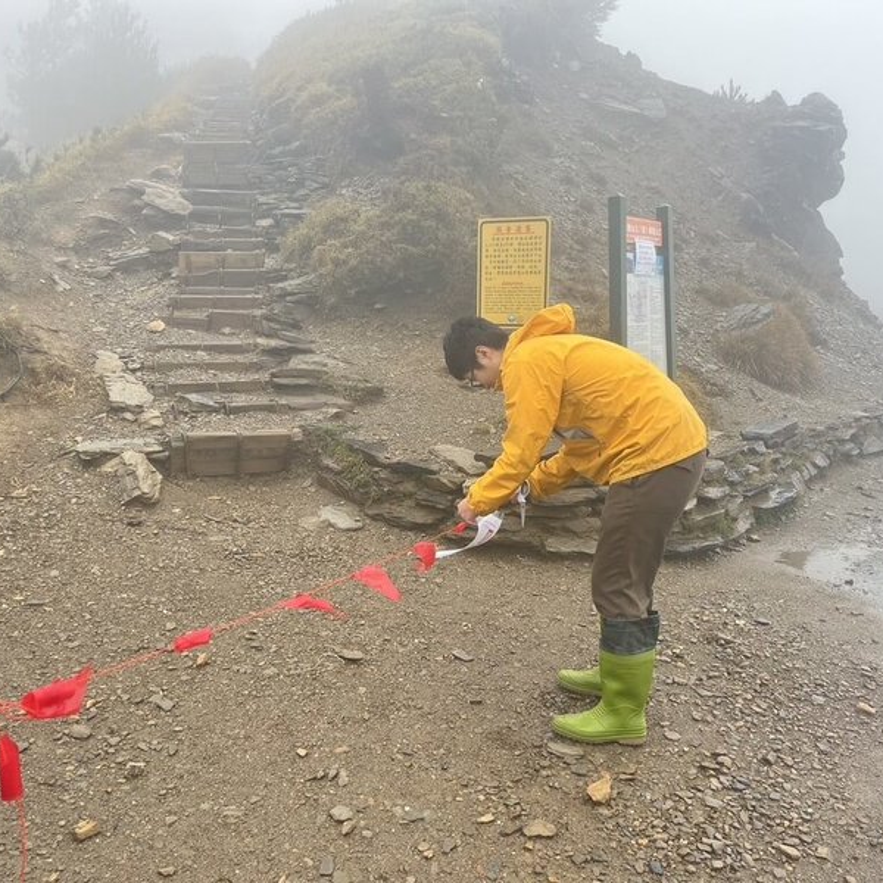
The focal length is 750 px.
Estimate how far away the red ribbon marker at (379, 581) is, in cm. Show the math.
Edges: (355, 572), (400, 598)
Physical size parallel to the image plane ≈ 27.4 cm
Size in pixels = √((400 − 355)² + (598 − 572)²) = 52 px
Distance = focal length × physical size ÷ size in pixels = 750 × 27.4 ÷ 52 = 395.2 cm
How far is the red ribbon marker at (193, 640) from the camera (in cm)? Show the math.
Edges: (171, 647), (214, 634)
Physical size parallel to the image plane ≈ 19.3 cm
Size in pixels = √((214 − 171)² + (647 − 634)²) = 45 px
Distance = focal length × physical size ÷ size in pixels = 750 × 19.3 ÷ 45 = 321.7 cm
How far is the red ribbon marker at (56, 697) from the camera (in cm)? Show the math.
Edges: (20, 705), (92, 676)
Physical size parallel to the image plane ≈ 27.1 cm
Size in pixels = √((92 − 20)² + (705 − 676)²) = 78 px
Distance = focal length × physical size ÷ size in pixels = 750 × 27.1 ÷ 78 = 260.6 cm
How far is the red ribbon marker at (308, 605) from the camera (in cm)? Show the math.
Edges: (277, 605), (338, 612)
Physical size parallel to the image plane ≈ 30.6 cm
Size in pixels = √((338 − 277)² + (612 − 605)²) = 61 px
Distance = focal length × physical size ÷ size in pixels = 750 × 30.6 ÷ 61 = 376.2 cm
